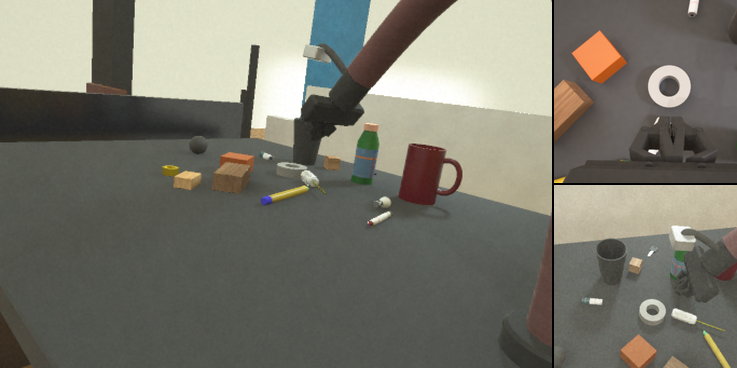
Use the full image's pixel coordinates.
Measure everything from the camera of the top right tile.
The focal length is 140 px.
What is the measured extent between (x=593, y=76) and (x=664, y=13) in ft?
0.519

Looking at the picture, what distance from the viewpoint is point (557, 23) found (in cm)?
27.4

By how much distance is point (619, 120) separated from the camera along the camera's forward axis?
238mm

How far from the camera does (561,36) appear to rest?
270 millimetres

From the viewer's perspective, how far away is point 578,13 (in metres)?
0.270

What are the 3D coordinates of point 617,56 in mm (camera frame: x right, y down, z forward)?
(-40, -51, 215)

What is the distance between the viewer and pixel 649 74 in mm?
238

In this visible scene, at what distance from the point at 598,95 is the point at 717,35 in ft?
0.719

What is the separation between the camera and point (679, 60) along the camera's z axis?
23.2 cm

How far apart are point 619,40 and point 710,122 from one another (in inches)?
7.92

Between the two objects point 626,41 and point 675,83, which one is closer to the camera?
point 675,83

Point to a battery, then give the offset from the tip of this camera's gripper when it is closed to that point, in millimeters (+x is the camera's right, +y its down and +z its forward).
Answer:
[693, 8], offset (52, -165, 84)

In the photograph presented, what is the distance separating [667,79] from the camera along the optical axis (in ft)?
0.762

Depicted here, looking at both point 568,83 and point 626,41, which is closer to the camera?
point 568,83

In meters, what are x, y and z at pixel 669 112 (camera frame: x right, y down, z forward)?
(0.039, 0.034, 0.226)

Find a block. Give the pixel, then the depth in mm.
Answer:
[599,58], 219 mm

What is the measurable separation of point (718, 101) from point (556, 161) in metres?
0.279

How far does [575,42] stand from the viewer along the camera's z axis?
0.869ft
